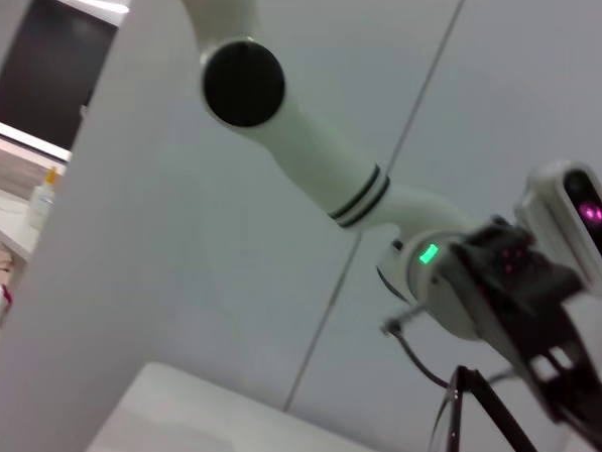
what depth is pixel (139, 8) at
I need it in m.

0.702 metres

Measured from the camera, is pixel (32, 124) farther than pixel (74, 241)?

yes

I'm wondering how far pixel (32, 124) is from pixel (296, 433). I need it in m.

3.111 metres

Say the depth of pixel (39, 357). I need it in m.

0.742 metres

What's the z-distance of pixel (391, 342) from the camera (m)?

0.769 metres

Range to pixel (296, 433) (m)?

0.728 metres

